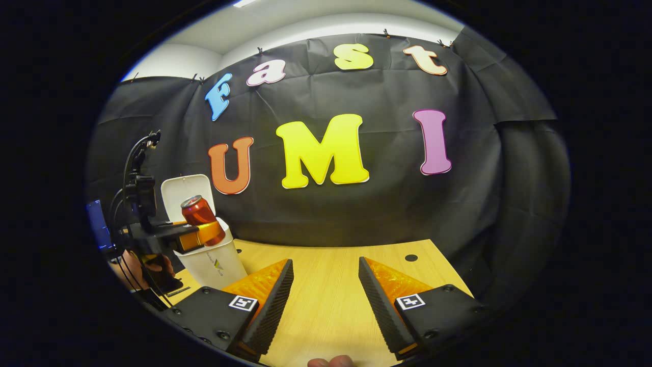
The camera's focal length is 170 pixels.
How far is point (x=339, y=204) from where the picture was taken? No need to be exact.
27 inches
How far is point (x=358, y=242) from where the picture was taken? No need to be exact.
29 inches
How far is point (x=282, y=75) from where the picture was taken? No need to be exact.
24 inches
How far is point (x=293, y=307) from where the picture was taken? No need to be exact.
15 inches
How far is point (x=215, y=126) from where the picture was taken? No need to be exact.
28 inches
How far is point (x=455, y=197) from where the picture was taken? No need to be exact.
23 inches
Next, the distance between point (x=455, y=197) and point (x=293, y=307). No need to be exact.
33 inches
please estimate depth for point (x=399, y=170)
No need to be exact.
24 inches
